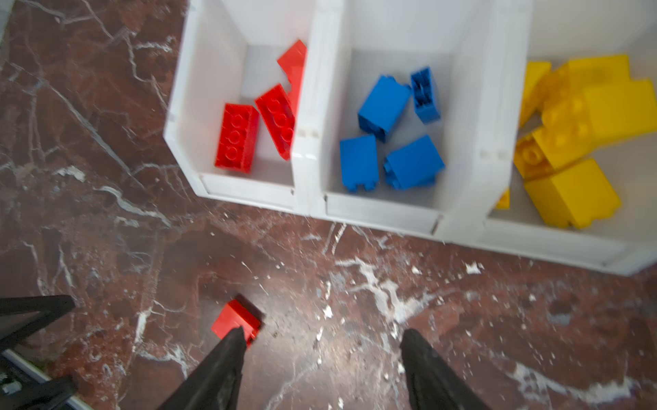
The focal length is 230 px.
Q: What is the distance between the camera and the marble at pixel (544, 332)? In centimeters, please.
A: about 20.1 centimeters
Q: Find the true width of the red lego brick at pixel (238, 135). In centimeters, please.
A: about 3.9 centimeters
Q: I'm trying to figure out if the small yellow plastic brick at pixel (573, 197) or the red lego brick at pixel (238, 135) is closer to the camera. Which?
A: the small yellow plastic brick
